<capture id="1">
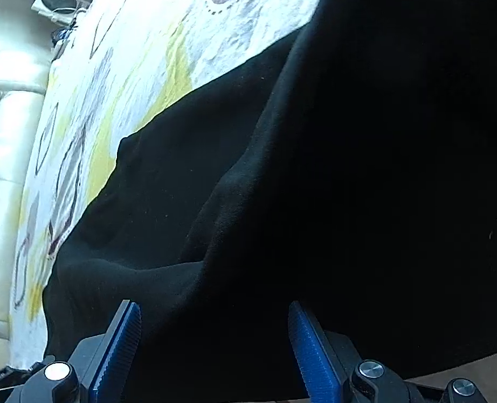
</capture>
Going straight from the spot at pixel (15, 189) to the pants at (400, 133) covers 145.2 centimetres.
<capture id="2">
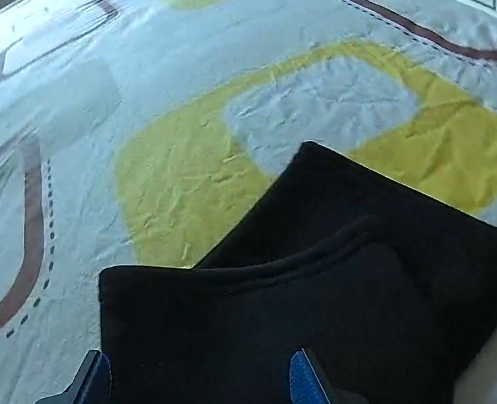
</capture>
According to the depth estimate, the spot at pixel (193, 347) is 16.8 centimetres from the camera.
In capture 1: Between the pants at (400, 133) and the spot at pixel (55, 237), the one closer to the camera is the pants at (400, 133).
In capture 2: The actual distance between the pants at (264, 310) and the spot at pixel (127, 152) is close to 19.7 centimetres.
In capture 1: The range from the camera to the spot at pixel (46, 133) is 104.4 centimetres.
